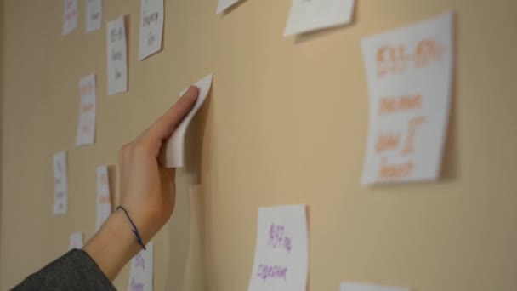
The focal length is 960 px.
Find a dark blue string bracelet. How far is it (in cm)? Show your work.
Position in the image: (133, 227)
Endpoints: (121, 206), (144, 249)
Size in the image = √((144 − 121)² + (249 − 206)²) = 49 px
True size ≈ 4.9 cm
Depth = focal length × true size ÷ size in the image = 960 × 4.9 ÷ 49 = 96.0 cm
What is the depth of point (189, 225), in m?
0.99
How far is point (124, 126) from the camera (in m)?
1.12
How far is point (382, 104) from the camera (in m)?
0.76
